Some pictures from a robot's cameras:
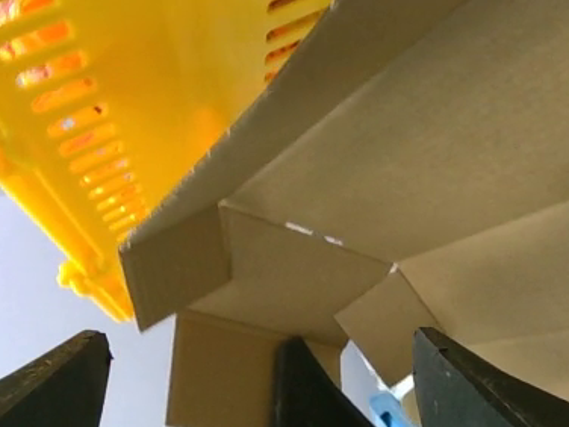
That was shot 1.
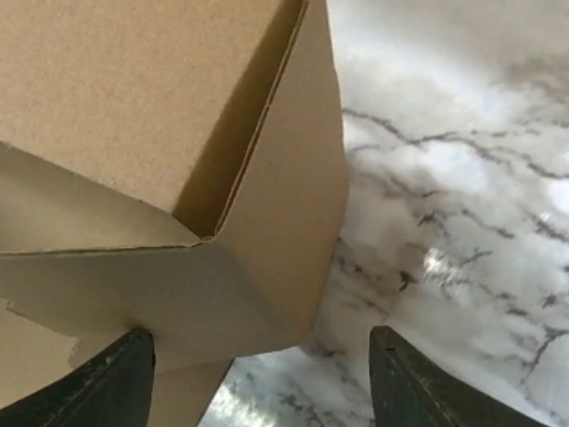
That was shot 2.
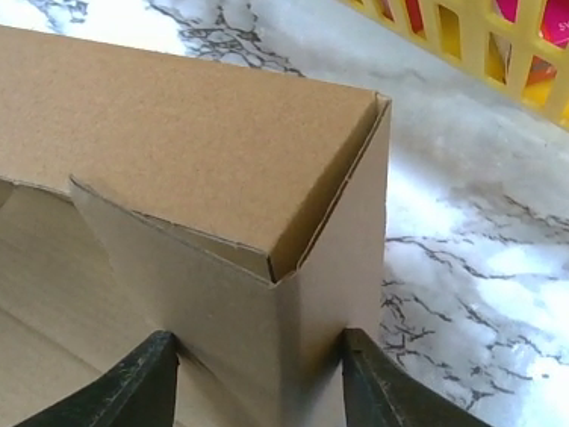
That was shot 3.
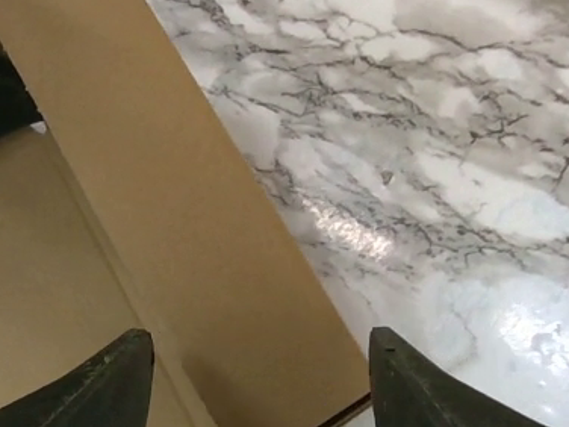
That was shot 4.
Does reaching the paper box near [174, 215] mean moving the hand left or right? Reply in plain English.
For alignment with the paper box near [174, 215], the direction of travel is left.
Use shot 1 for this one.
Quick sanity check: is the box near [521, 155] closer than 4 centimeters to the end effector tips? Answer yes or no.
No.
